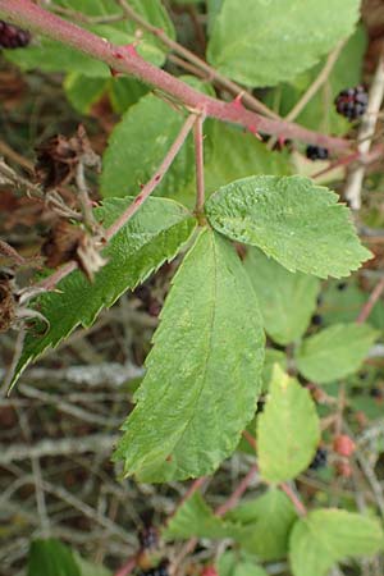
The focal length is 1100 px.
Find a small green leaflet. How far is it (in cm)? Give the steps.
Location: (197, 370)
Edges: (167, 480), (228, 242)
Size in pixels = √((228 - 167)² + (480 - 242)²) = 246 px
Physical size ≈ 6.6 cm
Distance from the camera = focal length · physical size / size in pixels = 1100 · 6.6 / 246 = 29.5 cm
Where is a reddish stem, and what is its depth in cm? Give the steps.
Location: (132, 206)
Edges: (51, 289), (195, 115)
Size in pixels = √((195 - 51)² + (289 - 115)²) = 226 px
Physical size ≈ 5.3 cm
Distance from the camera = focal length · physical size / size in pixels = 1100 · 5.3 / 226 = 25.8 cm
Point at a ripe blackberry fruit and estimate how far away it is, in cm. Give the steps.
Location: (352, 103)
Edges: (341, 114), (365, 90)
Size in pixels = √((365 - 341)² + (114 - 90)²) = 34 px
Physical size ≈ 1.3 cm
Distance from the camera = focal length · physical size / size in pixels = 1100 · 1.3 / 34 = 42.1 cm
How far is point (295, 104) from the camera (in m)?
0.465
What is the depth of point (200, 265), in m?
0.291
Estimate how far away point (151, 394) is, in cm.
28.6
